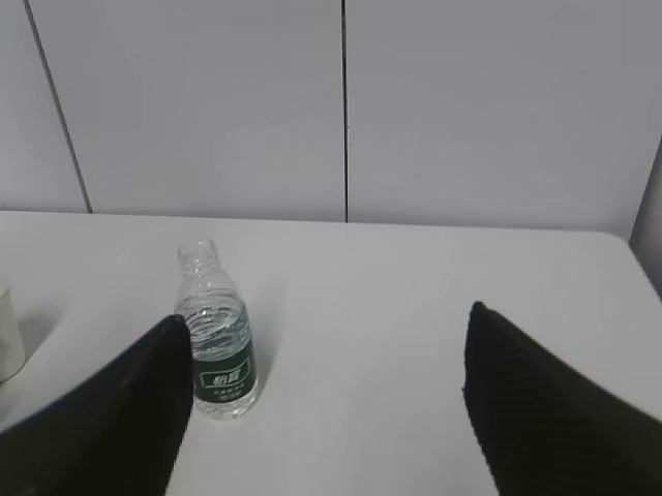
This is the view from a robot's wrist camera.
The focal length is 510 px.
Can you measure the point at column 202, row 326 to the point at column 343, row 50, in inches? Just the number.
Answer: 15.7
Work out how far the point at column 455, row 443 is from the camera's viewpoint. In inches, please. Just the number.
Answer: 17.4
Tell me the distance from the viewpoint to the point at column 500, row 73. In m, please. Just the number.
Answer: 0.635
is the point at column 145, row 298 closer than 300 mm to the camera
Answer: no
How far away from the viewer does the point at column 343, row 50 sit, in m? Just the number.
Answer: 0.643
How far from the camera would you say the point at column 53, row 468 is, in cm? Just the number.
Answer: 6.4
